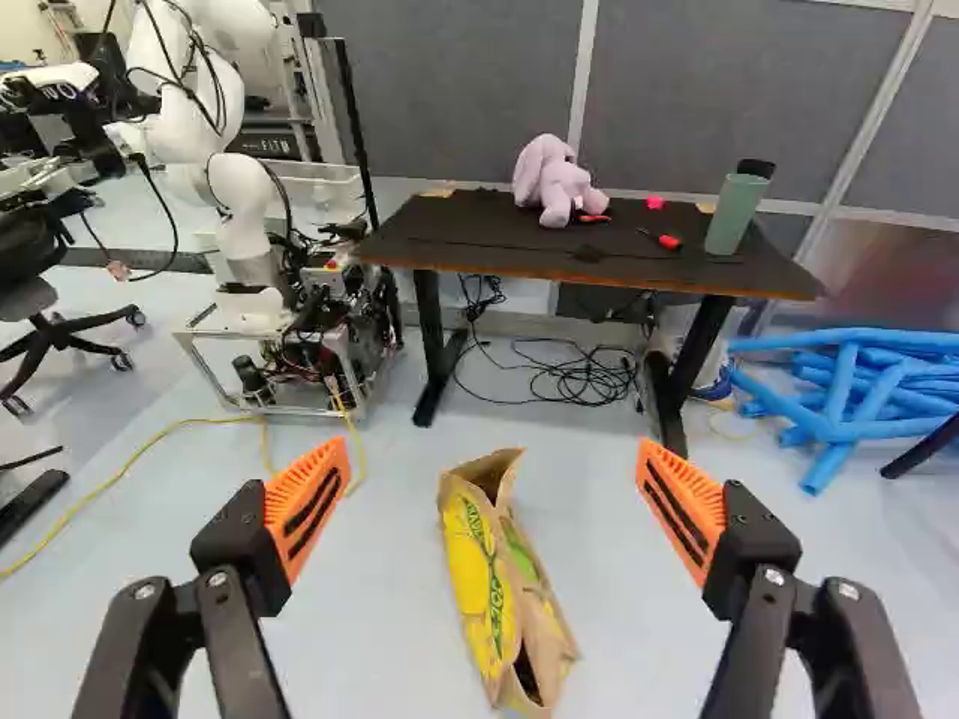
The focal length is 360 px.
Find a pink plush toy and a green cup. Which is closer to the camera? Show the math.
Pink plush toy: pixel (558, 180), depth ≈ 99.4 cm
Green cup: pixel (734, 211), depth ≈ 81.4 cm
Compare the depths: 81.4 < 99.4
Answer: green cup
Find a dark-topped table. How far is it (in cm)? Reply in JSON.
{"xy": [435, 240], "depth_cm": 94.7}
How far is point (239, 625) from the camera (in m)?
0.093
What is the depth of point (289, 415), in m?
1.322
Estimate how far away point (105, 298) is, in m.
2.006
